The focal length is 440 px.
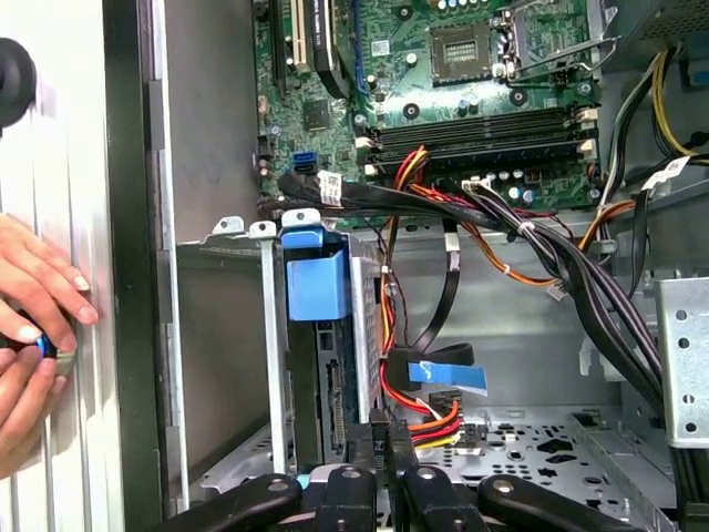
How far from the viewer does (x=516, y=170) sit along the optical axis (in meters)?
0.295

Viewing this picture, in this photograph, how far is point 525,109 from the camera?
30.5 cm

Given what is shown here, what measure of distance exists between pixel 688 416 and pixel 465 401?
18.1 centimetres

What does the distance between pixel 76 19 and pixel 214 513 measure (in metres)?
0.479

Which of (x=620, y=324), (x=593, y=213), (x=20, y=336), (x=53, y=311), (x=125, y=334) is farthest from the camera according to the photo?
(x=53, y=311)

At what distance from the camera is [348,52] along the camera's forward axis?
292mm

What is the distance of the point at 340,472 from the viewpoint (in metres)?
0.112

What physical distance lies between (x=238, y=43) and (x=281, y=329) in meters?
0.239

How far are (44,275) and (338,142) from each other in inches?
10.85

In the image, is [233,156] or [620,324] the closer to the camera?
[620,324]

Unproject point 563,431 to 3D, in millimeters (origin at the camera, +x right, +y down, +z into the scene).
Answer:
(141, 107, 291)

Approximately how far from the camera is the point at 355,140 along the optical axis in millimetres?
311

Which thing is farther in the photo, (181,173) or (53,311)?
(53,311)

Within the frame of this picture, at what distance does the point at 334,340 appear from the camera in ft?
0.628

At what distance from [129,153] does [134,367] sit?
0.092 meters

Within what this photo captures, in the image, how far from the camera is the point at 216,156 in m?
0.280

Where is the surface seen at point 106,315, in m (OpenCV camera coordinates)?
(-0.221, 0.040, 0.392)

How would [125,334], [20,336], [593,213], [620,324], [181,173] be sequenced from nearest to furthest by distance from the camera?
[125,334]
[620,324]
[181,173]
[593,213]
[20,336]

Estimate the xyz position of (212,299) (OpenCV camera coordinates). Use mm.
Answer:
(-84, 18, 265)

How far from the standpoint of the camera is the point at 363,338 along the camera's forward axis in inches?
7.67

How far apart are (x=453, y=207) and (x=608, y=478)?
0.162m

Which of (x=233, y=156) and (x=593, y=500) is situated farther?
(x=233, y=156)

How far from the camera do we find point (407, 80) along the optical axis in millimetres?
323
